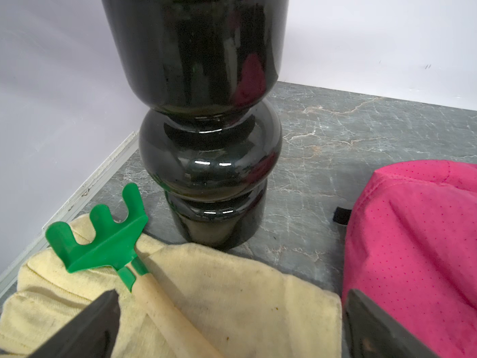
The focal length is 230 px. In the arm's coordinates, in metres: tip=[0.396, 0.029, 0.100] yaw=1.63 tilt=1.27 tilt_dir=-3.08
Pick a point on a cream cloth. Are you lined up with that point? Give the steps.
Cream cloth: pixel (268, 311)
Going straight down, the gripper lands at: (229, 350)
Gap right in the picture ≈ 0.029 m
Gap up in the picture ≈ 0.021 m
Picture right, in the arm's axes = (cos(yaw), sin(yaw)) = (cos(1.63), sin(1.63)) = (-0.059, 0.998)
Picture up, in the arm's axes = (-sin(yaw), cos(yaw)) = (-0.998, -0.059)
Move = gap right × picture right + gap up × picture up = 0.029 × (-0.059, 0.998) + 0.021 × (-0.998, -0.059) = (-0.023, 0.028) m
New position = tip + move = (0.396, 0.029) + (-0.023, 0.028) = (0.373, 0.057) m
Distance to move = √((-0.023)² + 0.028²) = 0.036 m
Lined up (within 0.02 m)? 0.036 ≥ 0.02, so no
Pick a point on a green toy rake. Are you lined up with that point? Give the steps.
Green toy rake: pixel (106, 234)
Going straight down, the gripper lands at: (229, 350)
Gap right in the picture ≈ -0.108 m
Gap up in the picture ≈ 0.078 m
Picture right, in the arm's axes = (cos(yaw), sin(yaw)) = (cos(1.63), sin(1.63)) = (-0.059, 0.998)
Picture up, in the arm's axes = (-sin(yaw), cos(yaw)) = (-0.998, -0.059)
Move = gap right × picture right + gap up × picture up = -0.108 × (-0.059, 0.998) + 0.078 × (-0.998, -0.059) = (-0.071, -0.112) m
New position = tip + move = (0.396, 0.029) + (-0.071, -0.112) = (0.325, -0.083) m
Distance to move = √((-0.071)² + (-0.112)²) = 0.133 m
Lined up (within 0.02 m)? 0.133 ≥ 0.02, so no
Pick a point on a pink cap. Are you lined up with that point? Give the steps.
Pink cap: pixel (447, 254)
Going straight down, the gripper lands at: (229, 350)
Gap right in the picture ≈ 0.136 m
Gap up in the picture ≈ 0.035 m
Picture right, in the arm's axes = (cos(yaw), sin(yaw)) = (cos(1.63), sin(1.63)) = (-0.059, 0.998)
Picture up, in the arm's axes = (-sin(yaw), cos(yaw)) = (-0.998, -0.059)
Move = gap right × picture right + gap up × picture up = 0.136 × (-0.059, 0.998) + 0.035 × (-0.998, -0.059) = (-0.043, 0.134) m
New position = tip + move = (0.396, 0.029) + (-0.043, 0.134) = (0.353, 0.163) m
Distance to move = √((-0.043)² + 0.134²) = 0.141 m
Lined up (within 0.02 m)? 0.141 ≥ 0.02, so no
